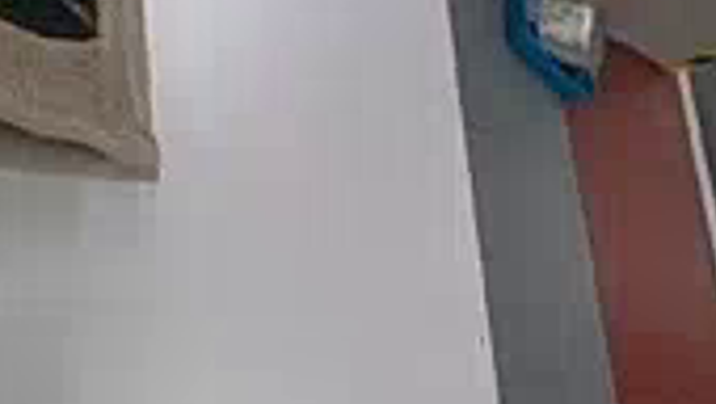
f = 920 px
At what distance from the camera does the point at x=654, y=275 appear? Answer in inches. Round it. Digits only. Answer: 98
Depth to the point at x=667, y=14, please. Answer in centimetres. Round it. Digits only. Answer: 262
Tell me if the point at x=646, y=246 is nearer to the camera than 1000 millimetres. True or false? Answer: false
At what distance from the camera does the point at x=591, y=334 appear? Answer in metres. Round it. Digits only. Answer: 2.15
